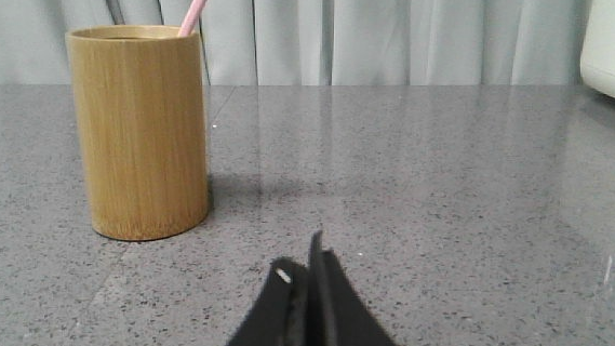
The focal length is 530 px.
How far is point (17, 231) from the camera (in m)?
0.365
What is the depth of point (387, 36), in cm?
75.0
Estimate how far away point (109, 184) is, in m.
0.338
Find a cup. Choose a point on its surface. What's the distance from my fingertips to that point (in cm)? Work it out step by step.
Where the fingertips would meet: pixel (309, 296), depth ~ 11.7 cm
Cup: pixel (134, 74), depth ~ 31.3 cm
Ahead = object depth - fingertip depth = 31.3 - 11.7 = 19.6 cm
Right of the fingertips ~ -9.8 cm
Down from the fingertips ~ -7.7 cm
Distance = sqrt(ahead**2 + right**2 + down**2) = sqrt(19.6**2 + (-9.8)**2 + (-7.7)**2) = 23.2 cm
